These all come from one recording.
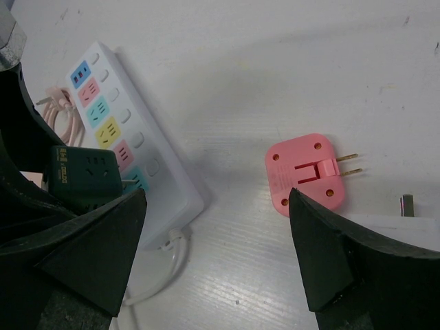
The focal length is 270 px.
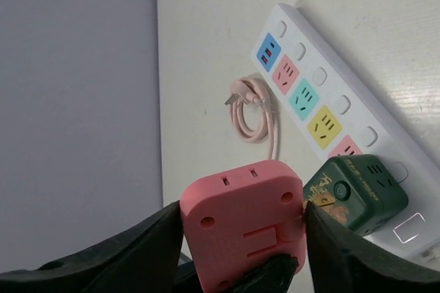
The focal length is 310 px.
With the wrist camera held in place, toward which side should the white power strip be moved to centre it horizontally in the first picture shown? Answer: Right.
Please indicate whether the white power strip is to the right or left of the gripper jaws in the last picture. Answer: Right.
